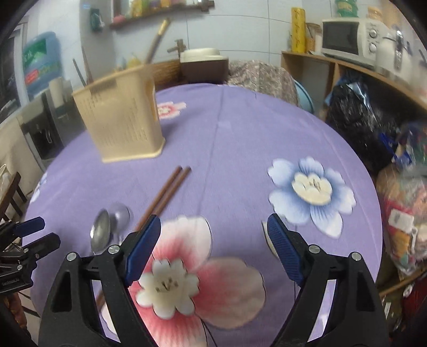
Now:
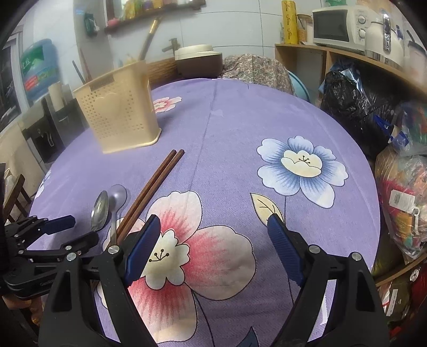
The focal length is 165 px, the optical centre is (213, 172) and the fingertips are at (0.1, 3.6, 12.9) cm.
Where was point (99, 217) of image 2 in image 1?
[100, 239]
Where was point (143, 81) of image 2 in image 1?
[149, 87]
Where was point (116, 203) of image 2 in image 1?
[117, 223]
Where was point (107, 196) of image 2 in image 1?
[108, 216]
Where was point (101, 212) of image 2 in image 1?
[102, 235]
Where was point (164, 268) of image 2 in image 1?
[173, 299]
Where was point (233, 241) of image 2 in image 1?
[244, 274]
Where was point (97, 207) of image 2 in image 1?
[97, 228]
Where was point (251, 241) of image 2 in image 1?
[262, 274]
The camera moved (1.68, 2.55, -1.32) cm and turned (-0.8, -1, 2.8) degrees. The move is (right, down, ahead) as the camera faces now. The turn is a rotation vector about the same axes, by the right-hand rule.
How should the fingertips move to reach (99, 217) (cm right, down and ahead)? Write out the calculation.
Same point in image 1: (100, 239)
Lens distortion: too large to triangulate
Estimated depth: about 16.4 cm
Right of the camera: about -14.4 cm
Down from the camera: about 5.7 cm
From the fingertips = (right, down, depth) - fingertips = (-14.4, 5.7, 16.4) - (0.1, 3.6, 12.9) = (-14.5, 2.1, 3.5) cm
Between the fingers? no
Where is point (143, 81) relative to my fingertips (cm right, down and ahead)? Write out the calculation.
Same point in image 1: (149, 87)
Lens distortion: too large to triangulate
Estimated depth: about 22.9 cm
Right of the camera: about -11.8 cm
Down from the camera: about -15.4 cm
From the fingertips = (right, down, depth) - fingertips = (-11.8, -15.4, 22.9) - (0.1, 3.6, 12.9) = (-11.9, -19.0, 10.0) cm
Between the fingers? no
